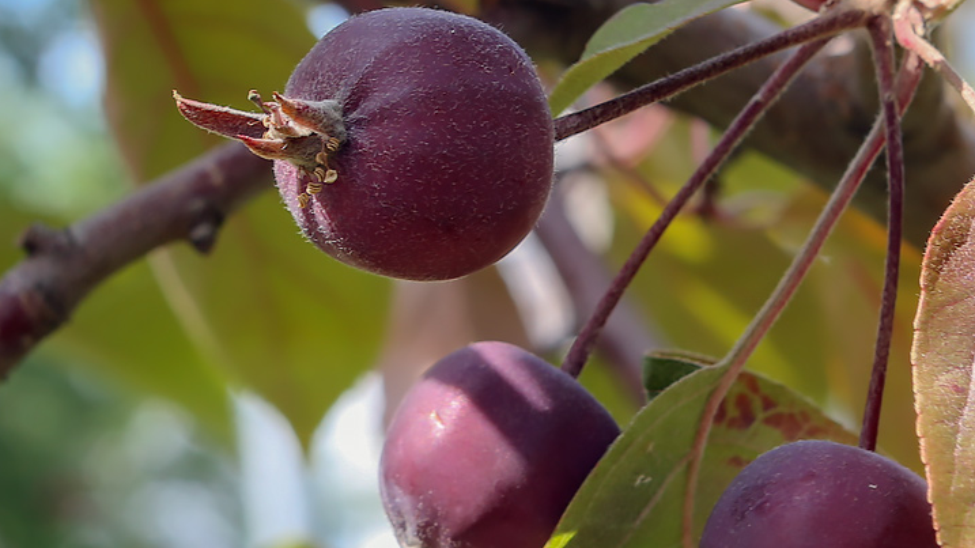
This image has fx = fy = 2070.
Estimate depth: the fruit stem at (892,218).
=> 0.186 m
Sanity check: how long is the fruit stem at (892,218) really?
=> 0.037 m
